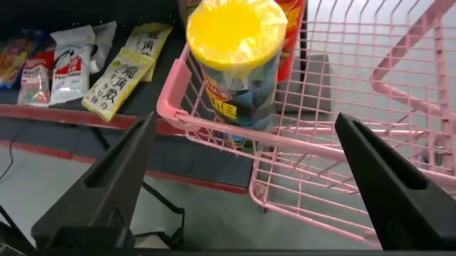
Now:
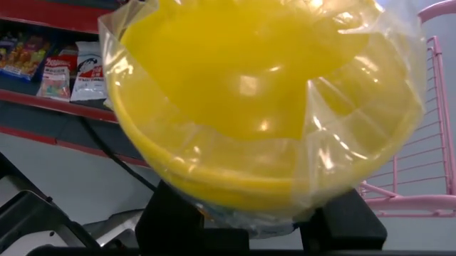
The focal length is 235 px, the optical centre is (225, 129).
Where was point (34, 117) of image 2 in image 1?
[51, 133]
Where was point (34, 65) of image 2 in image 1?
[15, 70]
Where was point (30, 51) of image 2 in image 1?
[13, 56]
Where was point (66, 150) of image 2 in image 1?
[84, 165]
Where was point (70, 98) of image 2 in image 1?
[50, 102]
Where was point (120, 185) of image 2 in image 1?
[138, 200]
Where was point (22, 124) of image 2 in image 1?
[41, 141]
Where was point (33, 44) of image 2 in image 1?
[16, 47]
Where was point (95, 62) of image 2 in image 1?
[71, 54]
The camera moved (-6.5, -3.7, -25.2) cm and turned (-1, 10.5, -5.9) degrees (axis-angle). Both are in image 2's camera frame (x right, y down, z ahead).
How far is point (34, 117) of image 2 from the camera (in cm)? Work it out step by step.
In image 1: (51, 133)
Lens distortion: small
Without the rotation = (51, 133) rotated by (1, -10.5, 5.9) degrees = (-26, 106)
Shift in x = -26 - 34 = -60 px
Pixels from centre = -26 - 225 = -251 px
Depth = (focal length * move right - pixels from centre * move ahead) / shift = (235 * (-6.5) - (-251) * (-25.2)) / (-60) = (-1527.5 - 6325.2) / (-60) = -7852.7 / (-60) = 130.9 cm
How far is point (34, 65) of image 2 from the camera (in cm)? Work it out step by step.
In image 1: (15, 70)
Lens distortion: small
Without the rotation = (15, 70) rotated by (1, -10.5, 5.9) degrees = (-71, 24)
Shift in x = -71 - 34 = -105 px
Pixels from centre = -71 - 225 = -296 px
Depth = (focal length * move right - pixels from centre * move ahead) / shift = (235 * (-6.5) - (-296) * (-25.2)) / (-105) = (-1527.5 - 7459.2) / (-105) = -8986.7 / (-105) = 85.6 cm
